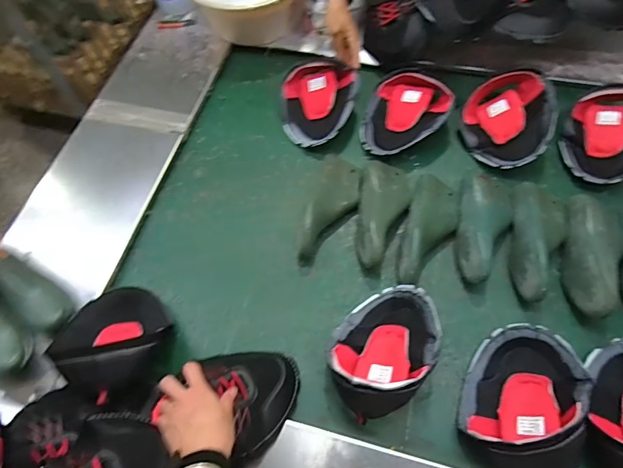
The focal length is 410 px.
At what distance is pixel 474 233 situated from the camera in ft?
2.237

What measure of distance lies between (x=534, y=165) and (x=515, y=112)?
0.109 meters

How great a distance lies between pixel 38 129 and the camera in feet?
6.196

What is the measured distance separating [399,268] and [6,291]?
0.659m

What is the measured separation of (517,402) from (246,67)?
2.831 feet

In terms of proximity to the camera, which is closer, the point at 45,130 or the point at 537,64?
the point at 537,64

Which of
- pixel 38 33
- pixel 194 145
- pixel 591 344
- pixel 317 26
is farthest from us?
pixel 38 33

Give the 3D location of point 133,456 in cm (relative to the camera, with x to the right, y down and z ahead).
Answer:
(-21.0, 26.2, 48.8)

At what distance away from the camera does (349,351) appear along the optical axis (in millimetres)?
642

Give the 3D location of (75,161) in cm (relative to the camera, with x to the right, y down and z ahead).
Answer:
(-51.2, -15.7, 89.8)

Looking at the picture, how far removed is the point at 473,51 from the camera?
96.7 cm

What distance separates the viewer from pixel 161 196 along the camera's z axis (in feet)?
2.724

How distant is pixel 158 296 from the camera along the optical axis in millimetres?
731

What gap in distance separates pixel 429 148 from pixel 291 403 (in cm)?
55.3

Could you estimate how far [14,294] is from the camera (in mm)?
688

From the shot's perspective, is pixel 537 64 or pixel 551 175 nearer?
pixel 551 175

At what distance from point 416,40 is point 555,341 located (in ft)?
2.106

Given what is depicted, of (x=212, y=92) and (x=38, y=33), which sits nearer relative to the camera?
(x=212, y=92)

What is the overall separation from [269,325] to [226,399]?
174 millimetres

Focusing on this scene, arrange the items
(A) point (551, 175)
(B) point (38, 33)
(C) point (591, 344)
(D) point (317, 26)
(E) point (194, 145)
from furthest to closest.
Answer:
(B) point (38, 33) → (D) point (317, 26) → (E) point (194, 145) → (A) point (551, 175) → (C) point (591, 344)

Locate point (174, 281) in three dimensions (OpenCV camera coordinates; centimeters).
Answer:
(-24.6, 8.6, 74.2)

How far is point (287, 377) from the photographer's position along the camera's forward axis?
0.636 meters

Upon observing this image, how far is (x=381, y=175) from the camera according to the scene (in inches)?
30.56
